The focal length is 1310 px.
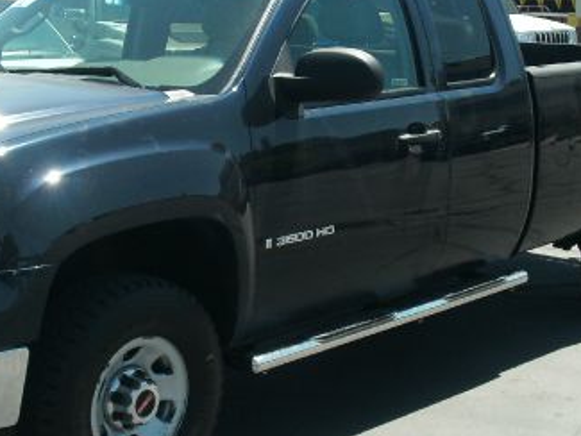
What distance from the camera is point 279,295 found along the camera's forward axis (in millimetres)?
4938

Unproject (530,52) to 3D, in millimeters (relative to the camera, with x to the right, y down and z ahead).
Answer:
(1533, -1060, 8534)

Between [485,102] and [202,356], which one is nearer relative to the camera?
[202,356]

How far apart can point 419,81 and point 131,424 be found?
212 centimetres

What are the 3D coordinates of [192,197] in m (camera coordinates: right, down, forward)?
(-0.33, -0.07, 4.42)

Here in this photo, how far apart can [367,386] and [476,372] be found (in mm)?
617

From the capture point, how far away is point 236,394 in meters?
6.02

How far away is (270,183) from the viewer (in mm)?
4781

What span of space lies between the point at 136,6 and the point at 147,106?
1014 millimetres

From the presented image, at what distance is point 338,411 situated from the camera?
5754 mm

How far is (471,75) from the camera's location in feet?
19.6

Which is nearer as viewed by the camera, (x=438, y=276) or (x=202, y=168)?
(x=202, y=168)

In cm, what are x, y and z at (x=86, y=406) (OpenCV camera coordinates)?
(-65, 60, 413)

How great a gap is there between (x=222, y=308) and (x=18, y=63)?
1.38 meters

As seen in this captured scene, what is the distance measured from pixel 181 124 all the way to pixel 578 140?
2809 millimetres

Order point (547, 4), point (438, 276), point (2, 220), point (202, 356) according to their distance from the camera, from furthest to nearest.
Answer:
point (547, 4) → point (438, 276) → point (202, 356) → point (2, 220)

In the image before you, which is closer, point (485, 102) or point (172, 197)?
point (172, 197)

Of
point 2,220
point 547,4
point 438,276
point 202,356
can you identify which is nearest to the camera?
point 2,220

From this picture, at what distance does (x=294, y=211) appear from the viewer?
4.89 meters

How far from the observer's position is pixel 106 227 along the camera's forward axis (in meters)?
4.15

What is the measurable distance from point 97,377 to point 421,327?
3.37 metres

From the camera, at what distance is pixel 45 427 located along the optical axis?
406 cm

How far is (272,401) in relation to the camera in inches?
232
